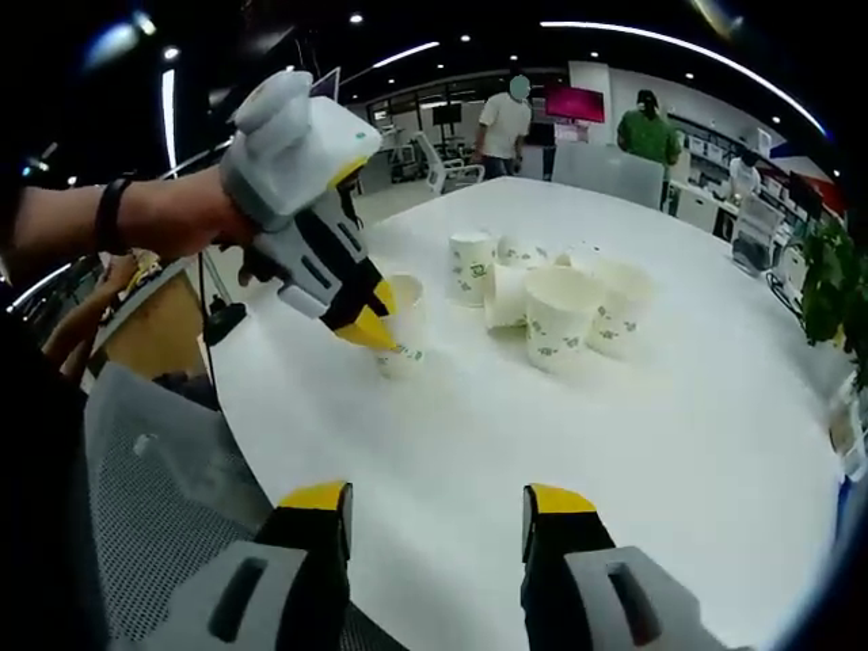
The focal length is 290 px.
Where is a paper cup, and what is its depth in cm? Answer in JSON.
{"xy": [399, 362], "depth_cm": 26.4}
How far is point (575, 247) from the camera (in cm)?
46.1
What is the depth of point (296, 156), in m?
0.109
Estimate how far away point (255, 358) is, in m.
0.332
